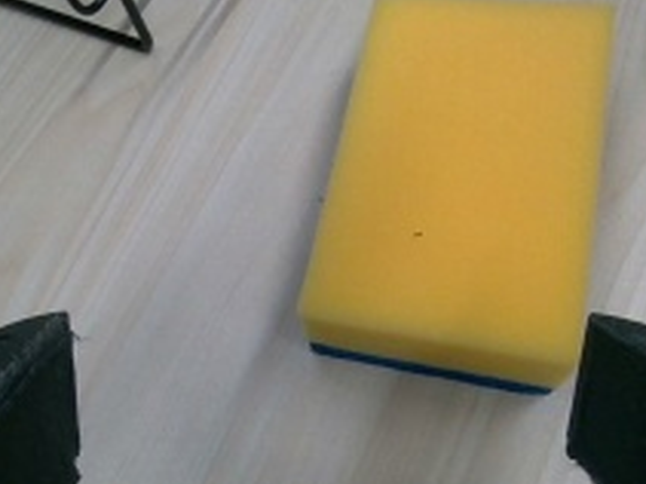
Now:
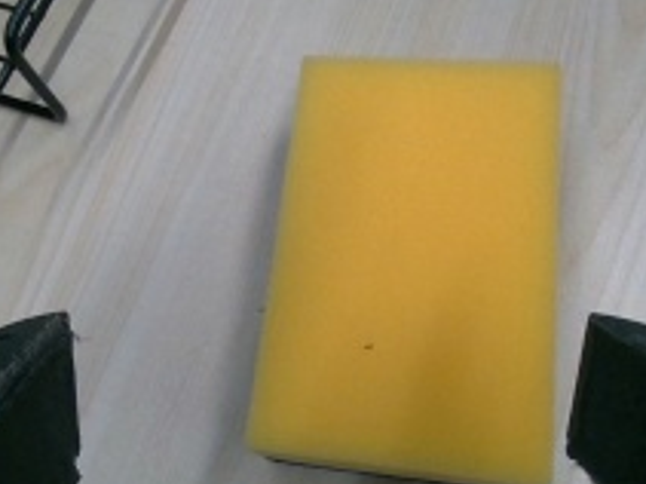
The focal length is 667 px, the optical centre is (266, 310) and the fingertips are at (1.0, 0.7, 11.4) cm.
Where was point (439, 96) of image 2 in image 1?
[499, 28]
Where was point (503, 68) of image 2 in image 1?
[560, 7]
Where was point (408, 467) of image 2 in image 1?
[447, 341]
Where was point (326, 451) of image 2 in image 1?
[371, 320]
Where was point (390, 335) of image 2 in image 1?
[438, 227]
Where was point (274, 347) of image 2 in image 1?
[330, 230]
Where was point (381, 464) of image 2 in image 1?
[421, 337]
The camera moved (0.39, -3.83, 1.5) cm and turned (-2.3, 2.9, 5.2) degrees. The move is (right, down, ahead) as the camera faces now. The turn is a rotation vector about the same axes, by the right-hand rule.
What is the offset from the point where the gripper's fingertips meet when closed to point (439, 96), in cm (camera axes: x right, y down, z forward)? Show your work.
In image 1: (499, 28)
Lens distortion: small
Without the rotation = (499, 28) rotated by (2.3, -2.9, -5.2) degrees = (438, -18)
Disparity in y = -18 − 96 = -114 px
Pixels from centre = -18 − 310 = -328 px
Depth = (focal length × move down − pixels from centre × move ahead) ÷ disparity = (667 × (-3.83) − (-328) × 1.5) ÷ (-114) = (-2554.61 − (-492)) ÷ (-114) = -2062.61 ÷ (-114) = 18.1 cm
Right of the camera = (x − centre x) × depth ÷ focal length = (439 − 266) × 18.1 ÷ 667 = 4.7 cm
Down from the camera = (y − centre y) × depth ÷ focal length = (96 − 310) × 18.1 ÷ 667 = -5.8 cm
Offset = (right, down, depth) − fingertips = (4.7, -5.8, 18.1) − (1.0, 0.7, 11.4) = (3.7, -6.5, 6.7) cm
Is that point where the fingertips would close? no
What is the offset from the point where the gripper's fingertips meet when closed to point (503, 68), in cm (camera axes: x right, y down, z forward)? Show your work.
In image 1: (560, 7)
Lens distortion: small
Without the rotation = (560, 7) rotated by (2.3, -2.9, -5.2) degrees = (496, -44)
Disparity in y = -44 − 68 = -112 px
Pixels from centre = -44 − 310 = -354 px
Depth = (focal length × move down − pixels from centre × move ahead) ÷ disparity = (667 × (-3.83) − (-354) × 1.5) ÷ (-112) = (-2554.61 − (-531)) ÷ (-112) = -2023.61 ÷ (-112) = 18.1 cm
Right of the camera = (x − centre x) × depth ÷ focal length = (503 − 266) × 18.1 ÷ 667 = 6.4 cm
Down from the camera = (y − centre y) × depth ÷ focal length = (68 − 310) × 18.1 ÷ 667 = -6.6 cm
Offset = (right, down, depth) − fingertips = (6.4, -6.6, 18.1) − (1.0, 0.7, 11.4) = (5.4, -7.3, 6.7) cm
Is that point where the fingertips would close? no
